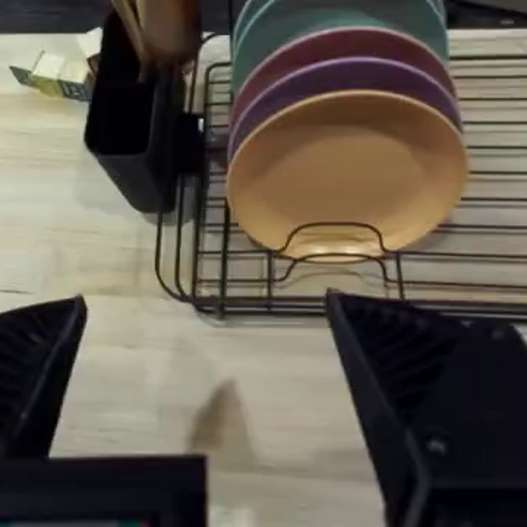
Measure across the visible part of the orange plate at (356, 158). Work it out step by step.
Actual size ≈ 17.2 cm
Opposite edges: (229, 176), (466, 176)
Size in the image = 466 - 229 = 237 px
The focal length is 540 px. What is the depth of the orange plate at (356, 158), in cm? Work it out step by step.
Depth = focal length * actual size / size in the image = 540 * 17.2 / 237 = 39.2 cm
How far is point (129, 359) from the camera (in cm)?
46.4
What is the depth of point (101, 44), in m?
0.439
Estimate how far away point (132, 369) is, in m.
0.460
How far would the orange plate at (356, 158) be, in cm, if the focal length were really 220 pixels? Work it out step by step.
Depth = focal length * actual size / size in the image = 220 * 17.2 / 237 = 16.0 cm
